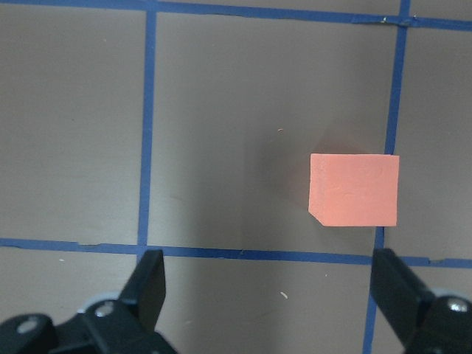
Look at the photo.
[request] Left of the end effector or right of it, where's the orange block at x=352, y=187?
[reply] Right!
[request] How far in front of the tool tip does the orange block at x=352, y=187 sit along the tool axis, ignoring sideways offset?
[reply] It's 133 millimetres.
